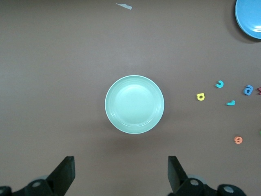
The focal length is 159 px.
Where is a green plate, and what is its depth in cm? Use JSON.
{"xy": [134, 105], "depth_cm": 54.6}
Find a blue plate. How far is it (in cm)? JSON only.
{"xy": [250, 18], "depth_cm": 51.7}
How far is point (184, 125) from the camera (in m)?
0.559
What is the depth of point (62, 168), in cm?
12.5
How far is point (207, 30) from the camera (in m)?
0.528
